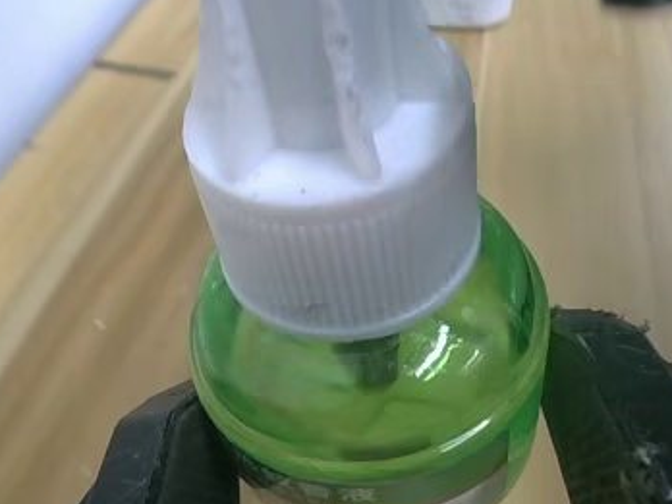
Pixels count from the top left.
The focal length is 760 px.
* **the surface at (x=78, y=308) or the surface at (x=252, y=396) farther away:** the surface at (x=78, y=308)
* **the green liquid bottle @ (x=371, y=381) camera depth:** 76 millimeters
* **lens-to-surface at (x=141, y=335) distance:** 231 millimeters
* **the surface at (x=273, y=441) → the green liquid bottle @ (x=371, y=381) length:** 13 millimeters
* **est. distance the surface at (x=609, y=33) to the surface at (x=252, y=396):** 399 millimeters
